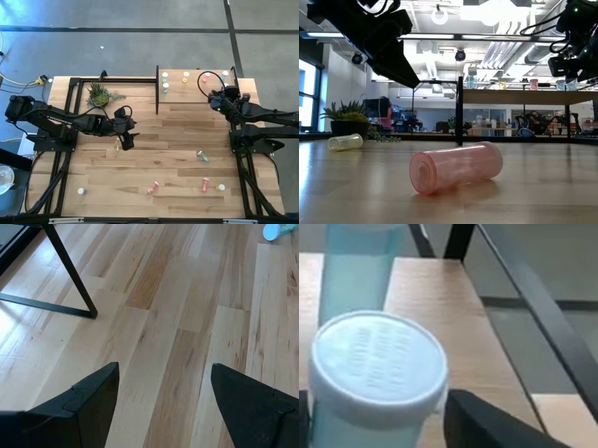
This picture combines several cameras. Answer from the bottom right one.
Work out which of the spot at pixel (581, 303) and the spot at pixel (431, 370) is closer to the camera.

spot at pixel (431, 370)

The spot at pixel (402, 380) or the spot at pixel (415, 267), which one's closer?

spot at pixel (402, 380)

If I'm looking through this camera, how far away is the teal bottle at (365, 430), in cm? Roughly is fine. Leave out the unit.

9

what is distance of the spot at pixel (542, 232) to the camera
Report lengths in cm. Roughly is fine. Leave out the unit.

271

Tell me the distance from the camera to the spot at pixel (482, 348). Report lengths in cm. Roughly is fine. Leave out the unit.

20

